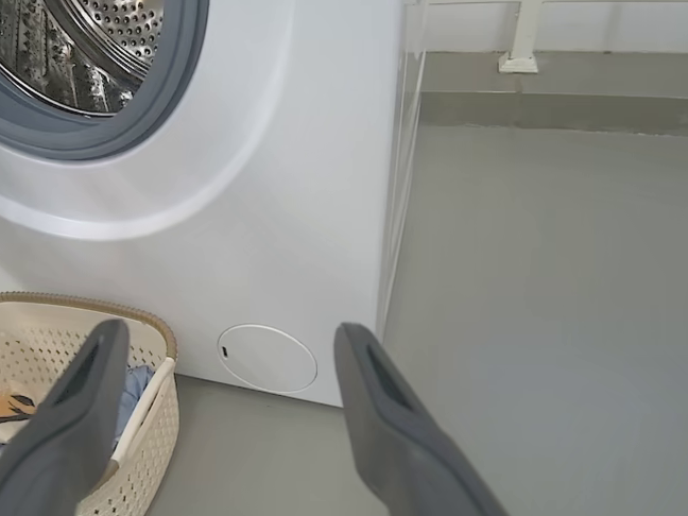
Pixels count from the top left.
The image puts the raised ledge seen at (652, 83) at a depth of 1071 millimeters.
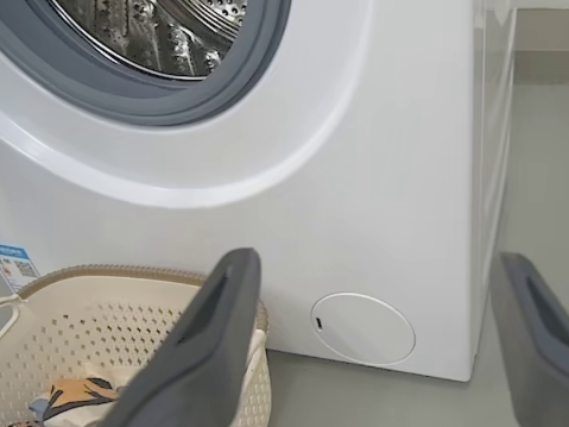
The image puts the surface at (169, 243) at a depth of 599 millimeters.
